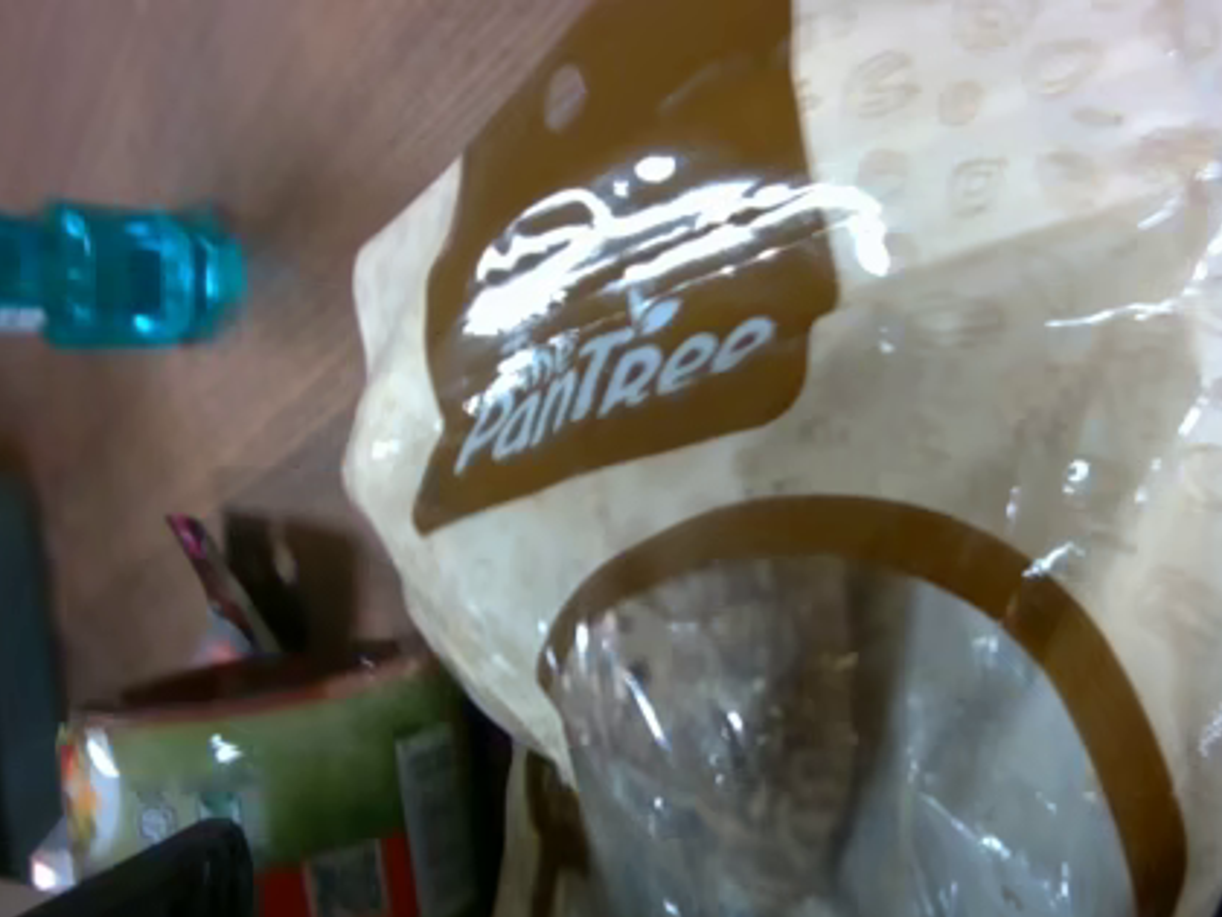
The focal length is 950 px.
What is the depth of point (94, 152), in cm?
32.2
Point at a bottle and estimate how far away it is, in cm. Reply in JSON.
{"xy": [109, 278], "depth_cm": 24.5}
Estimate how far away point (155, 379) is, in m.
0.302
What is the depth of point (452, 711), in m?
0.162
